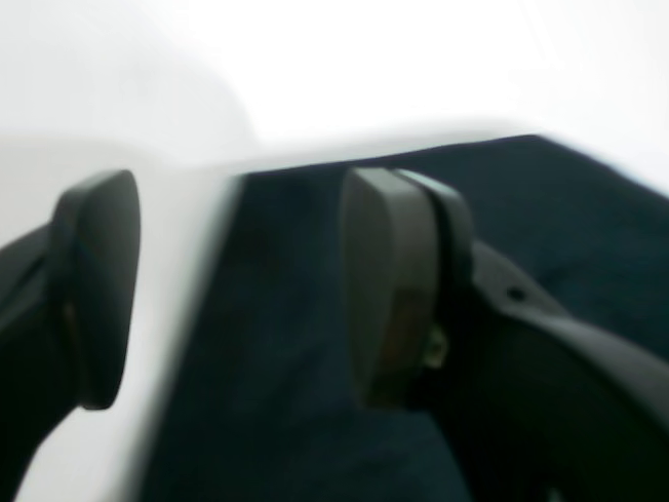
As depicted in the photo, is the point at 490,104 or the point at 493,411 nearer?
the point at 493,411

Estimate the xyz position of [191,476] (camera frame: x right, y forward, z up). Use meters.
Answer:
(-0.045, 0.170, -0.070)

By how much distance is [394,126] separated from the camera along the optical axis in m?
0.187

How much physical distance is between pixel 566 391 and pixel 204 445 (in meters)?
0.128

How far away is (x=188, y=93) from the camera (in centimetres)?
16.5

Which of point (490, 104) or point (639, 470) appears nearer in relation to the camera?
point (639, 470)

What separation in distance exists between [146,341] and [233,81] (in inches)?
3.32

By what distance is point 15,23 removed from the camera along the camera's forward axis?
0.482ft

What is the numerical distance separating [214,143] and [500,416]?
119 millimetres

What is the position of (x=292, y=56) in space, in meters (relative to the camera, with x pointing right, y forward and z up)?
(-0.014, 0.175, 0.061)

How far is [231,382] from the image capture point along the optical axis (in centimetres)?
17.2

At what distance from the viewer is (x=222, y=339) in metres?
0.171

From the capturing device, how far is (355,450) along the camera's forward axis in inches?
7.14

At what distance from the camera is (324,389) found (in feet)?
0.590

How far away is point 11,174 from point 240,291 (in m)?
0.076

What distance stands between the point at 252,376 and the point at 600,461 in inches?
4.77

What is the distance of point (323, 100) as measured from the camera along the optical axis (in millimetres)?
179

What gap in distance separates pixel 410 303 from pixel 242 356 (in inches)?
3.94

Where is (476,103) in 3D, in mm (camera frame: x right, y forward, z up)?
(47, 196, 50)

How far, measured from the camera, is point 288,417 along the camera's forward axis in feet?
0.578

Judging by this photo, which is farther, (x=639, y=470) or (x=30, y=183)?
(x=30, y=183)
